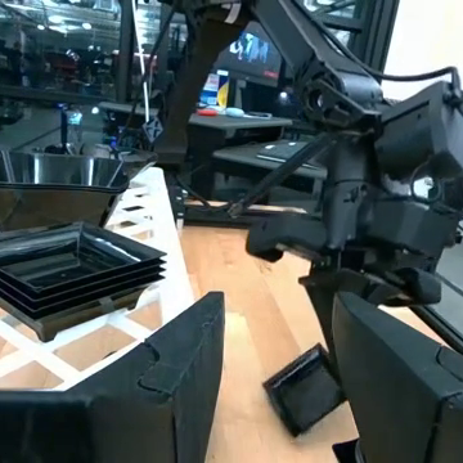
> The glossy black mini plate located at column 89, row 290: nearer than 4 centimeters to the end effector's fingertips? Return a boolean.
False
